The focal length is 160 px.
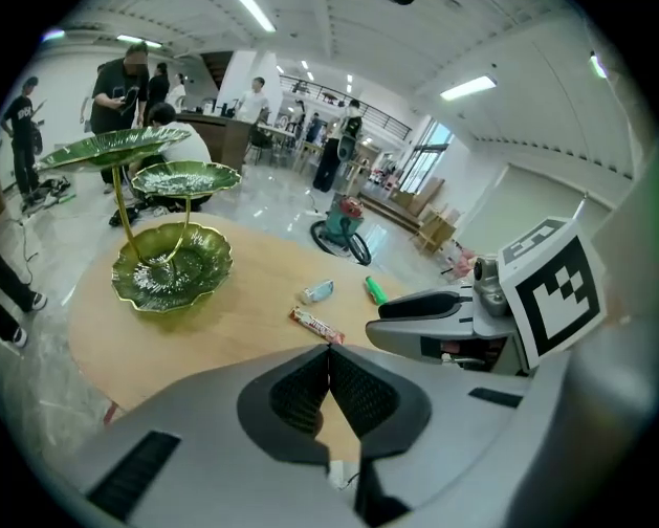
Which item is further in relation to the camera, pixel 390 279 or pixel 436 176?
pixel 436 176

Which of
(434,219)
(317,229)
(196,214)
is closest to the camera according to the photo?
(196,214)

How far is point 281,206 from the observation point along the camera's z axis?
1697 millimetres

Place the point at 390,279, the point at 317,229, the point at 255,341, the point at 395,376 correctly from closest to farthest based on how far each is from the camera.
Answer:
the point at 395,376, the point at 255,341, the point at 390,279, the point at 317,229

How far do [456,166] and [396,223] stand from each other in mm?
2438

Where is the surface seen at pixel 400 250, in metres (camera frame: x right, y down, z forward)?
(1.060, -0.196, 2.243)

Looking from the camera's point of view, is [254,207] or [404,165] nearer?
[254,207]

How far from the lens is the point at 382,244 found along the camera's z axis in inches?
82.68

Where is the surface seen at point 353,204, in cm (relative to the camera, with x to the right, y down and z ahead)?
(21.1, -52.0, 133.6)

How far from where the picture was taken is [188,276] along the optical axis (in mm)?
250

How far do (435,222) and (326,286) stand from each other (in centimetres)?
286.9

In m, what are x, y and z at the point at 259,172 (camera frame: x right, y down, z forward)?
(-1.200, -1.578, 2.372)

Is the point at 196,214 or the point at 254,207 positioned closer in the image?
the point at 196,214

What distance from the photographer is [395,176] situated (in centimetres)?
514.4

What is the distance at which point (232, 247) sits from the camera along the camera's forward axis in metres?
0.36

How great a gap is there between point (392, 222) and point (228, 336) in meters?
3.62

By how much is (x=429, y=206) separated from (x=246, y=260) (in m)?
4.66

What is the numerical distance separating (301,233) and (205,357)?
1.34 m

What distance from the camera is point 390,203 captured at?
12.839 feet

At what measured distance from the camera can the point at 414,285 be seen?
1635 millimetres

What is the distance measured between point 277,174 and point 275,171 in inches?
8.79

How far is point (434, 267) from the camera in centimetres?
241.6

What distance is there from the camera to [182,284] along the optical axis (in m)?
0.23
